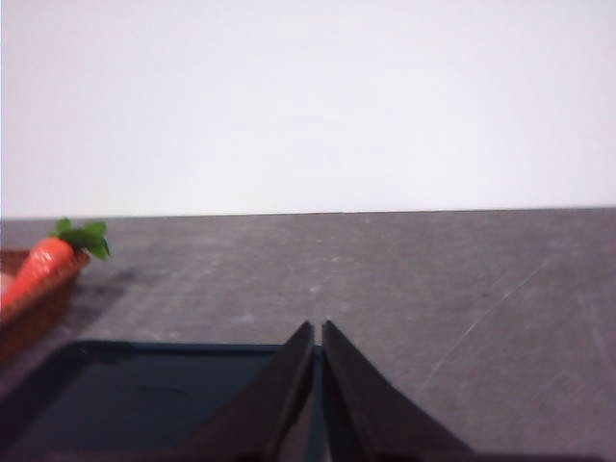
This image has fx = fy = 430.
Q1. Please report the distance between the fingertips and the brown wicker basket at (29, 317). Measure in cm.
A1. about 40.6 centimetres

